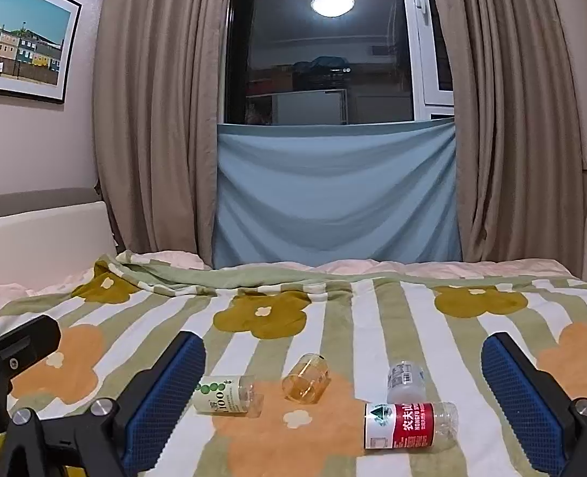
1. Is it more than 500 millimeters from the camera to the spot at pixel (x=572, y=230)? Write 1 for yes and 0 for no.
1
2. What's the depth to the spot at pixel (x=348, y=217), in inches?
53.5
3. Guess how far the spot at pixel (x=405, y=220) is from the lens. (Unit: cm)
132.2
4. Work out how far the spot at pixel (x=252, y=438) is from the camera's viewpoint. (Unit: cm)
41.1
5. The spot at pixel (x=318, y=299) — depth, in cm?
87.2
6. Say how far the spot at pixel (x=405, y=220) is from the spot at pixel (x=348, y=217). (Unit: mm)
242
